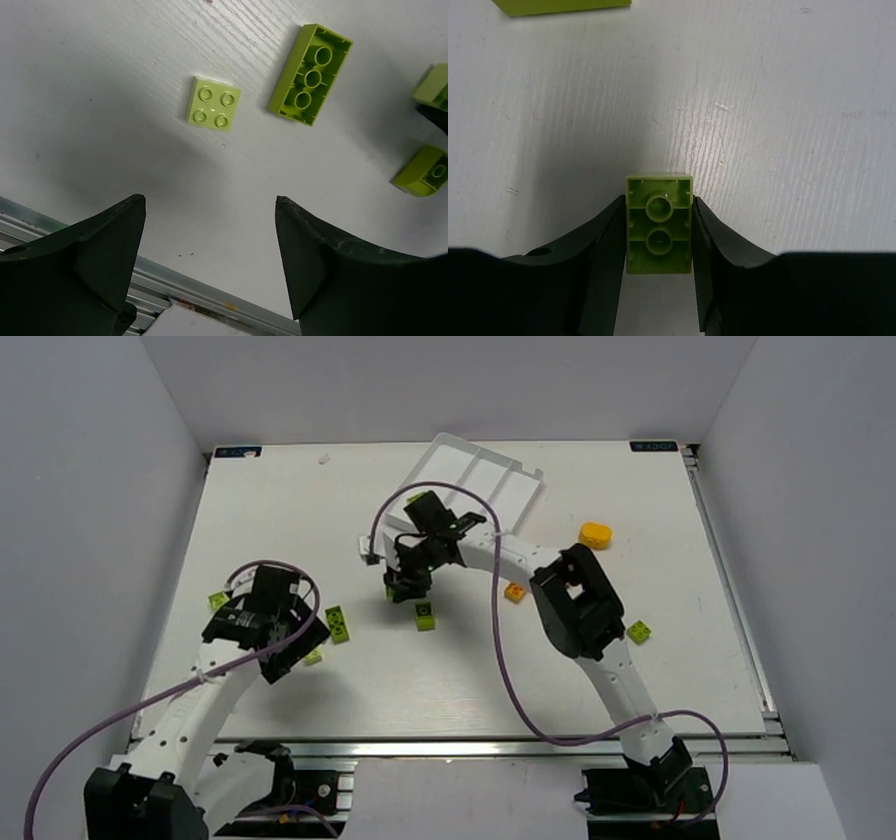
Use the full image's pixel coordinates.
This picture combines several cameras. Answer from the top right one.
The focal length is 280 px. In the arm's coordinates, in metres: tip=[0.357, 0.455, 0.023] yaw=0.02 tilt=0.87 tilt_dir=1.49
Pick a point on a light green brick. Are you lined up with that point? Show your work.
Light green brick: at (658, 234)
Where the gripper would land, going straight down: (660, 202)
Offset right in the image: about -0.001 m
Offset up in the image: about -0.013 m
Image right, in the arm's axes = (cos(yaw), sin(yaw)) = (cos(0.02), sin(0.02)) = (1.000, 0.020)
Image up, in the arm's axes = (-sin(yaw), cos(yaw)) = (-0.020, 1.000)
Move = offset right * image right + offset up * image up = -0.001 * (1.000, 0.020) + (-0.013) * (-0.020, 1.000) = (-0.001, -0.013) m
Target = tip + move = (0.357, 0.455) + (-0.001, -0.013) = (0.356, 0.442) m
Distance to move = sqrt((-0.001)^2 + (-0.013)^2) = 0.013 m
Lined up (within 0.02 m)? 0.013 < 0.02, so yes
